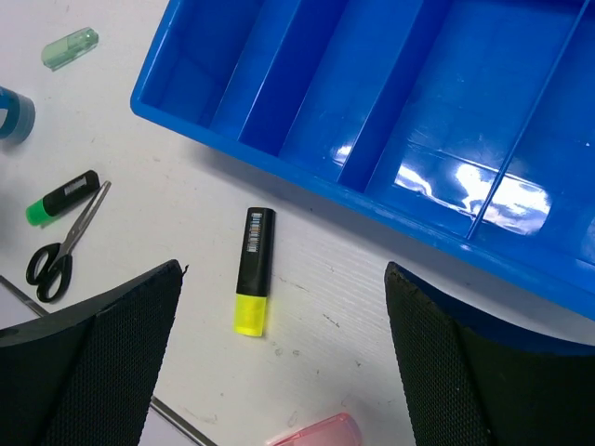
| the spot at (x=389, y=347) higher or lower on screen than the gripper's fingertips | Lower |
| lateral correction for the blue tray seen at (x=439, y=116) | Right: 11 centimeters |
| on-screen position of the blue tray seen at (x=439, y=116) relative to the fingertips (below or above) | Above |
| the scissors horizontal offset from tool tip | Left: 26 centimeters |
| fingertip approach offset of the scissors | 14 centimeters |
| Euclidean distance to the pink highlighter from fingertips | 18 centimeters |
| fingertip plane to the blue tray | 14 centimeters |
